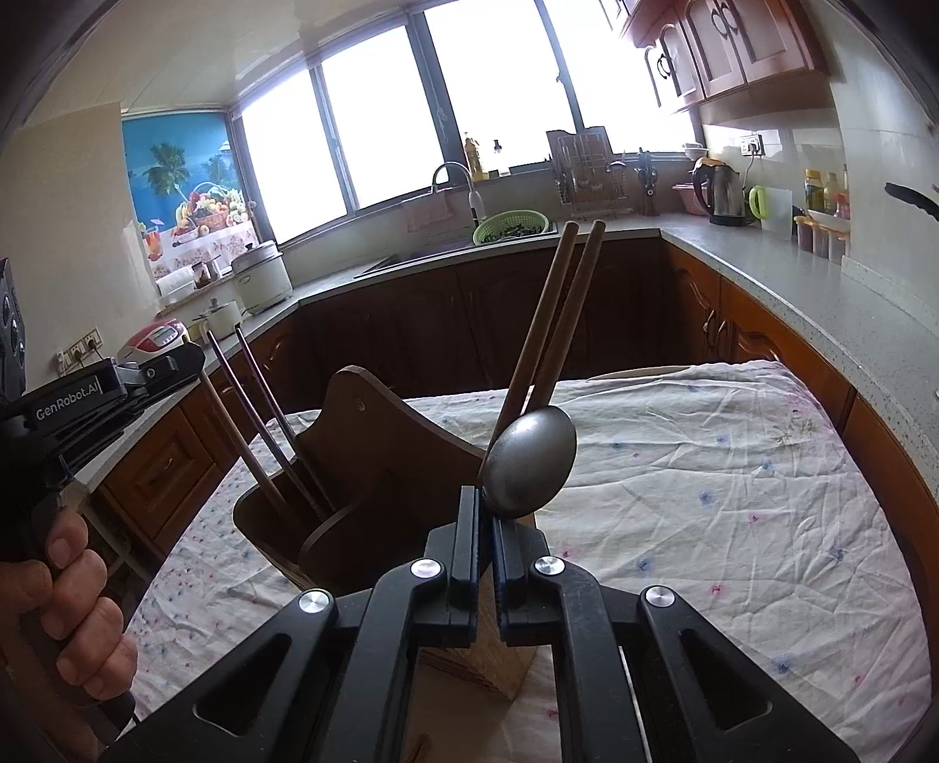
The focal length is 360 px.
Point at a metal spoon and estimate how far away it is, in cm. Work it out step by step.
Pixel: (526, 470)
Edges: (487, 505), (571, 421)
Size in pixels = sqrt((571 - 487)^2 + (505 - 421)^2) = 119 px
True size: about 3.5 cm
Depth = focal length * true size / size in pixels = 360 * 3.5 / 119 = 10.6 cm
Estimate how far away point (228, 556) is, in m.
0.305
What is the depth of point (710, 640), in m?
0.049
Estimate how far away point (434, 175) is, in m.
1.415
